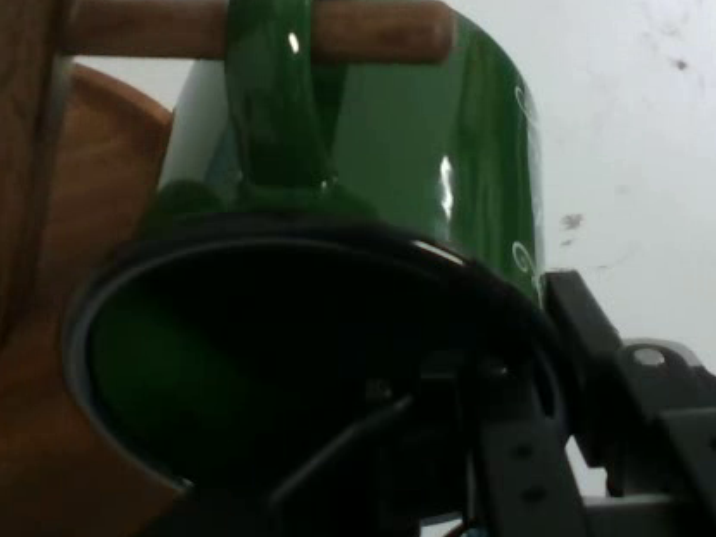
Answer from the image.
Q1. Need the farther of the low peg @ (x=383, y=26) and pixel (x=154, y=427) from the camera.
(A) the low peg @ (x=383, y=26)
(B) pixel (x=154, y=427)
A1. B

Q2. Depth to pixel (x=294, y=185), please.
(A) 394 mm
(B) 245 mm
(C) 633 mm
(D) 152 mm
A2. D

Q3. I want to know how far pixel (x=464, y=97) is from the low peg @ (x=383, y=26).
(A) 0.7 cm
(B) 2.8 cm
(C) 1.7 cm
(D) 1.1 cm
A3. B

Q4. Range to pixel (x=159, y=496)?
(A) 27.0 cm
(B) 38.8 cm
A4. A

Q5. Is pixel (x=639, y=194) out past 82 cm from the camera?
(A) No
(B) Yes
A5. A

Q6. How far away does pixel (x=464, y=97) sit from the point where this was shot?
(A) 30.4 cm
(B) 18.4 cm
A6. B

